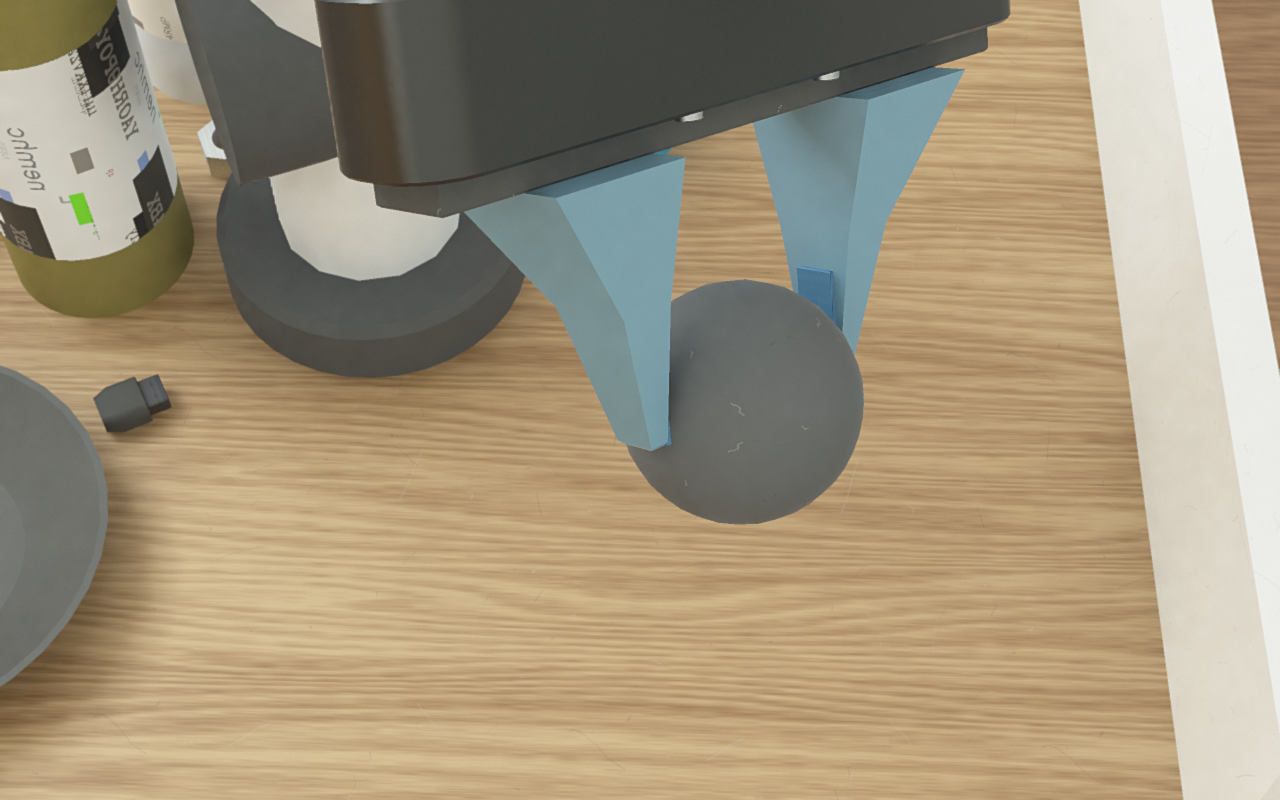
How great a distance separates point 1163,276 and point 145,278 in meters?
0.410

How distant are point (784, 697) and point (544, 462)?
0.137 metres

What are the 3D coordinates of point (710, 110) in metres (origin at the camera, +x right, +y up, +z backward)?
(0.012, 0.048, -0.319)

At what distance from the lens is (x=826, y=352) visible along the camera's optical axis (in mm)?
334

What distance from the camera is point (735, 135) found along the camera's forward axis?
0.868 metres

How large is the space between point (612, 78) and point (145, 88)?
492 mm

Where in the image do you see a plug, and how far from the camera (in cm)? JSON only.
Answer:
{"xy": [131, 403], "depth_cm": 77.3}

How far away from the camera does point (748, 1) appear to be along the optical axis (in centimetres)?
31.2

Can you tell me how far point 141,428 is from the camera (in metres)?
0.780

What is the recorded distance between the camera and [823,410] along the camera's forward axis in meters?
0.331

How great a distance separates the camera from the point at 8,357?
2.619ft

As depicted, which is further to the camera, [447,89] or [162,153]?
[162,153]

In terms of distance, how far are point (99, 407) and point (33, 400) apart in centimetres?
2.6

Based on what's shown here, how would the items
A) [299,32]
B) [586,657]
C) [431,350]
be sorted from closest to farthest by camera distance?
[299,32] < [586,657] < [431,350]

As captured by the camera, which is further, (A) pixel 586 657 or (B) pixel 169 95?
(B) pixel 169 95

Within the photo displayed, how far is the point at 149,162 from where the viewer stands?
762 mm

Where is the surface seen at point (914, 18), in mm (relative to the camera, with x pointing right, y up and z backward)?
(49, 67, -342)

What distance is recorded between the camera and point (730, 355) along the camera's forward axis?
1.079 ft
